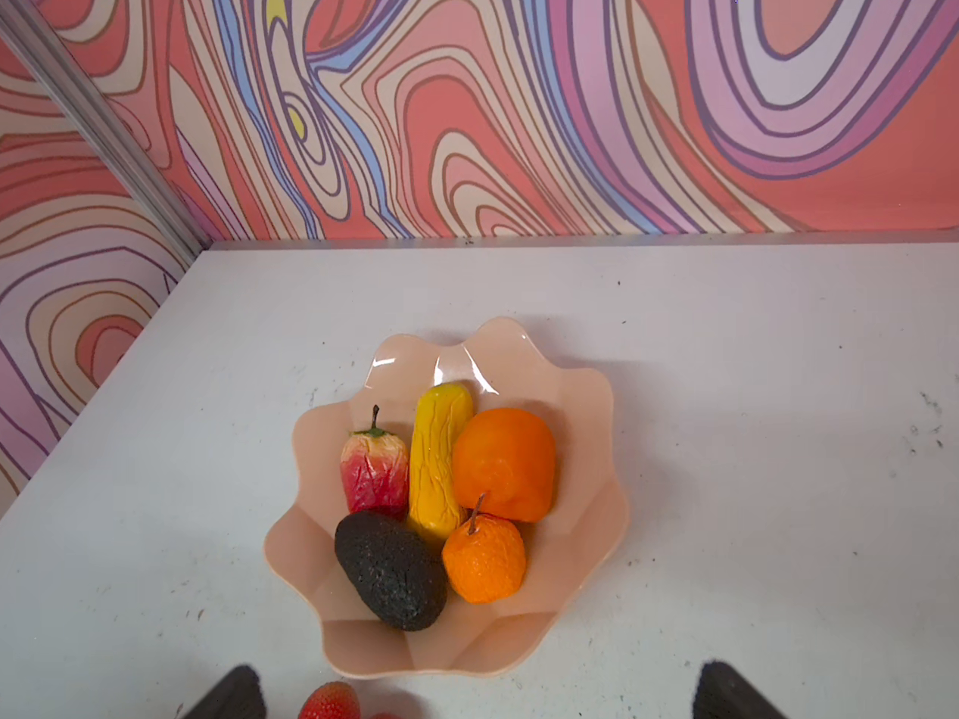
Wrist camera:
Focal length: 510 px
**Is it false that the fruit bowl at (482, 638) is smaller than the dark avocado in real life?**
yes

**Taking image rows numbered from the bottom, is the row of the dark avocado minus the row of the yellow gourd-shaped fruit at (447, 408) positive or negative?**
negative

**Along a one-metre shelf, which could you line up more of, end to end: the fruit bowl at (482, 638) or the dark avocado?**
the dark avocado

